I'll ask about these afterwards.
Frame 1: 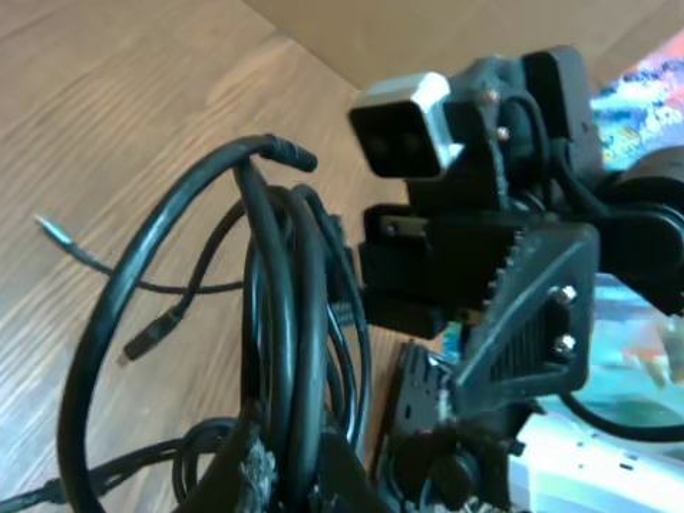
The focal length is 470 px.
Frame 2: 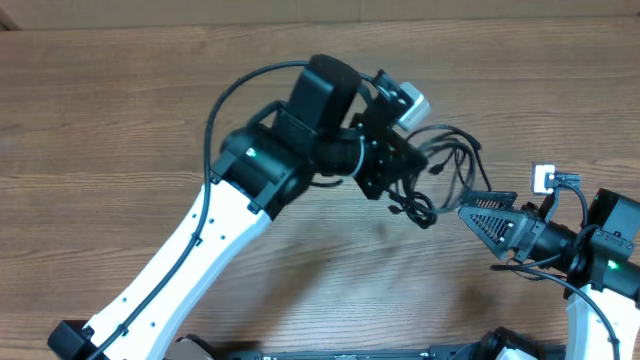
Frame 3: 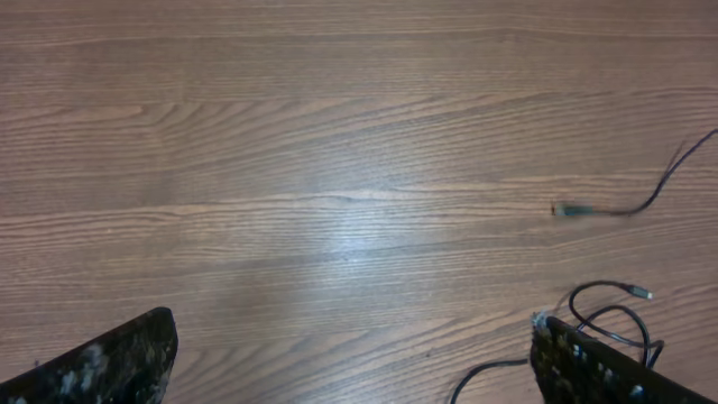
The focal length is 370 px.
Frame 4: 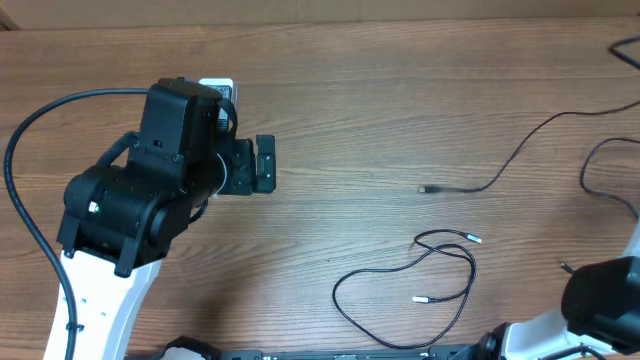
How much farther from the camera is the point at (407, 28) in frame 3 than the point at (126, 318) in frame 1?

0.087 metres

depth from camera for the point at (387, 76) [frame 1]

0.778 metres

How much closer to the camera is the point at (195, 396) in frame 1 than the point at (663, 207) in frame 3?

0.085 metres

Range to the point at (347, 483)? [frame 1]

0.062 metres

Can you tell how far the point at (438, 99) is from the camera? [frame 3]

0.485 metres

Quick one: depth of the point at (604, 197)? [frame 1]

0.240 metres

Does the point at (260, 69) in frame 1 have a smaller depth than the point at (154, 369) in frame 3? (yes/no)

no

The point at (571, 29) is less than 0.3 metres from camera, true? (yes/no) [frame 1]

no

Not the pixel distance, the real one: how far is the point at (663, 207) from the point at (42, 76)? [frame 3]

0.810 metres

